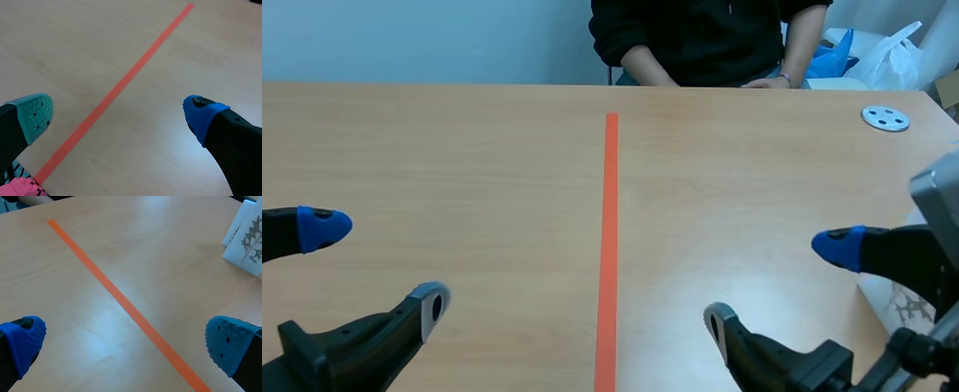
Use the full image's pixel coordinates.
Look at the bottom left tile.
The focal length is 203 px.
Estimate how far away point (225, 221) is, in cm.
57.8
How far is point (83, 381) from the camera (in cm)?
29.2
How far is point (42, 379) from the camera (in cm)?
29.0
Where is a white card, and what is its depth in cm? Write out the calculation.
Pixel: (253, 245)
Edge pixels: (247, 200), (247, 271)
Size in pixels = 271 − 200 = 71 px
True size ≈ 15.1 cm
Depth = focal length × true size ÷ size in pixels = 203 × 15.1 ÷ 71 = 43.2 cm
